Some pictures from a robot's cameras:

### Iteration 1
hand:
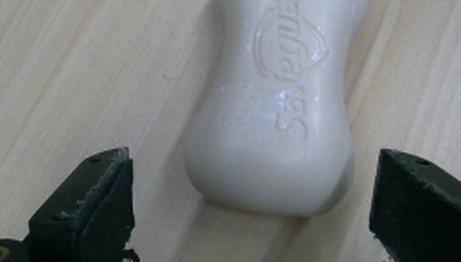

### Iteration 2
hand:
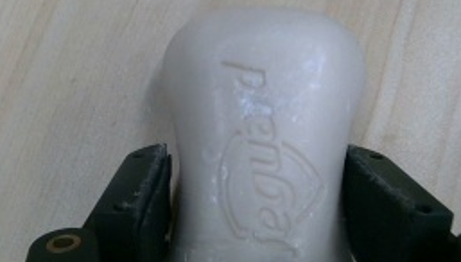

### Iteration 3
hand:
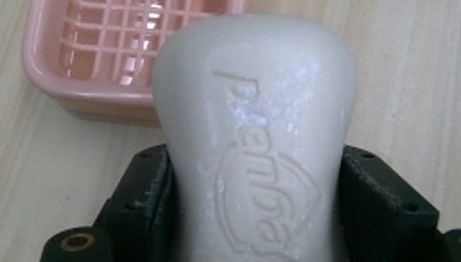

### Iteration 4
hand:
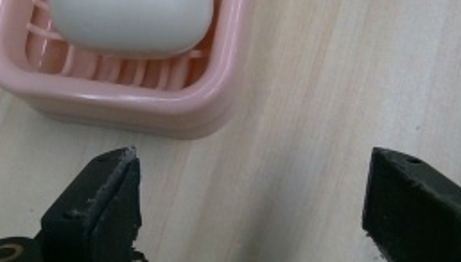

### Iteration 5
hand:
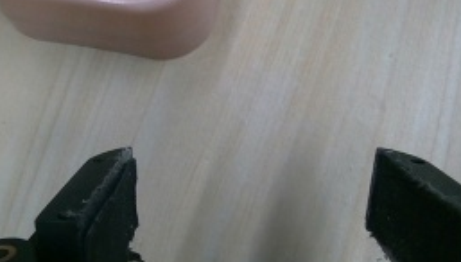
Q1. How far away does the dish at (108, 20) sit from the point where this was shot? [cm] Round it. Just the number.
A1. 13

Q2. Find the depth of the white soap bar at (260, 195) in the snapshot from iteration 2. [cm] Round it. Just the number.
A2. 7

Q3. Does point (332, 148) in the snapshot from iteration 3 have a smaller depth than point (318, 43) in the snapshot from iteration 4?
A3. yep

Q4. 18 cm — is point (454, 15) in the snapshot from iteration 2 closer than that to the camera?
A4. yep

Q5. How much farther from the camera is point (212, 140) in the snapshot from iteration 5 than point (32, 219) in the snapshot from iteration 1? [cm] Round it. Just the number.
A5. 8

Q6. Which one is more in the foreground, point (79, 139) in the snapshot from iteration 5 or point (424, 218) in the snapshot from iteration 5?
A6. point (424, 218) in the snapshot from iteration 5

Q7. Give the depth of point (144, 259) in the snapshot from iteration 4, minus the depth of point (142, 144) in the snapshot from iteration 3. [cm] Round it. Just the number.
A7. -3

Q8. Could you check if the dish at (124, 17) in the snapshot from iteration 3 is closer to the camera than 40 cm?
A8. yep

